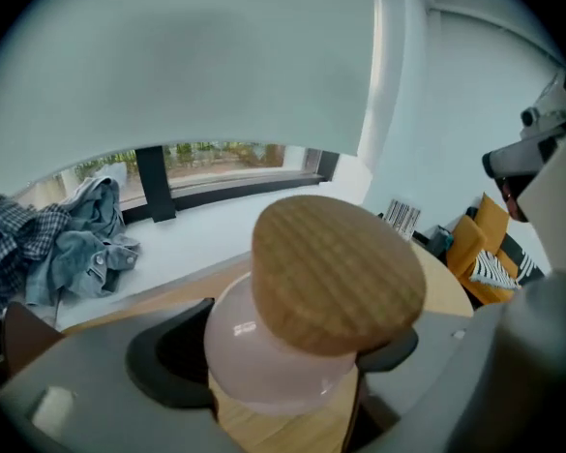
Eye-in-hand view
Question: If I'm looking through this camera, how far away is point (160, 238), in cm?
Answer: The camera is 33.8 cm from point (160, 238).

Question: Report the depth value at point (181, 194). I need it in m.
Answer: About 0.457 m from the camera.

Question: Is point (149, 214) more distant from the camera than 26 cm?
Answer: yes

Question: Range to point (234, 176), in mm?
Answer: 661 mm.

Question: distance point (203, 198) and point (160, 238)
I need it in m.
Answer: They're about 0.224 m apart.

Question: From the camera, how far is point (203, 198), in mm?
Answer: 507 mm from the camera.

